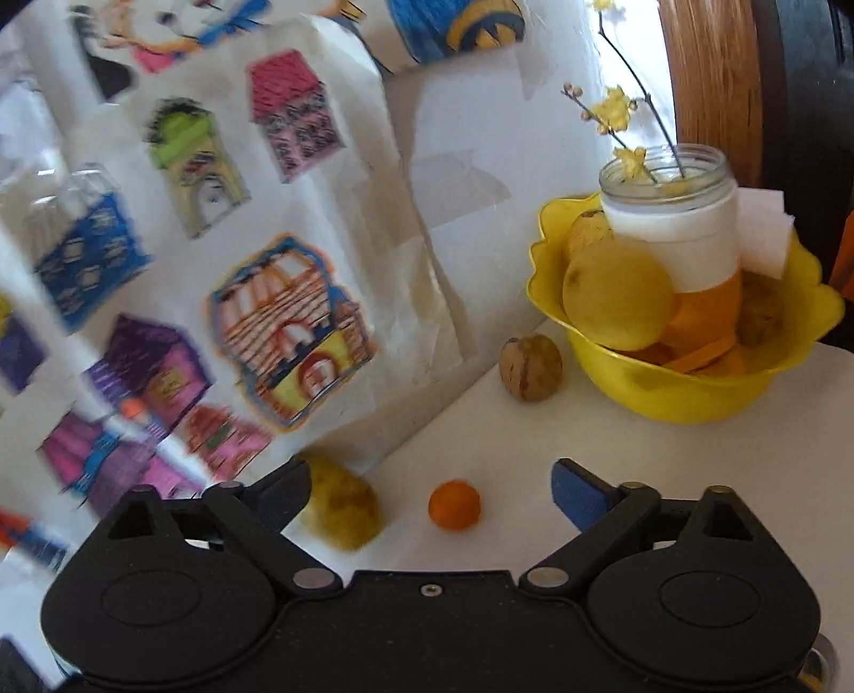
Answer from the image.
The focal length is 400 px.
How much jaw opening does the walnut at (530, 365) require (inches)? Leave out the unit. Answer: 2
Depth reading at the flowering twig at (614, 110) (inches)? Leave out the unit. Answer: 8
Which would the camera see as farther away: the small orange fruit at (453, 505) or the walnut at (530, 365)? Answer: walnut
